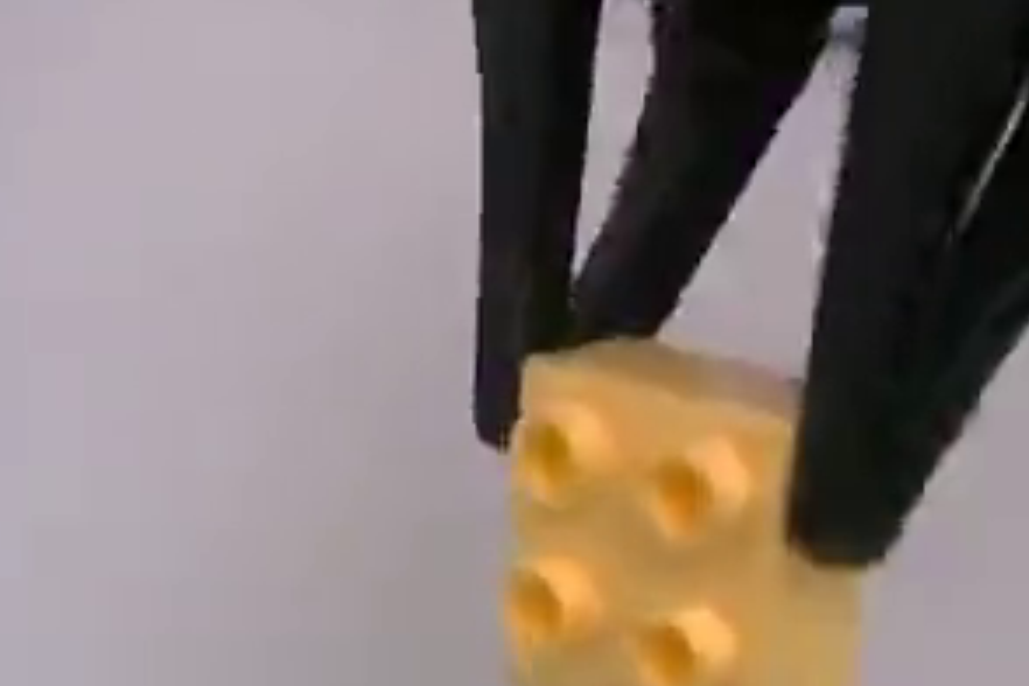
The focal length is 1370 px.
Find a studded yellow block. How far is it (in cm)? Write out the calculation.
Location: (673, 572)
Opposite edges: (505, 574), (861, 602)
Size in the image = √((861 - 505)² + (602 - 574)²) = 357 px
Actual size ≈ 3.6 cm
Depth = focal length × actual size / size in the image = 1370 × 3.6 / 357 = 13.8 cm
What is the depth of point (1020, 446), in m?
0.416
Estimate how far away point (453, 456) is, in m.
0.384
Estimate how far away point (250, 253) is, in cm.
42.2
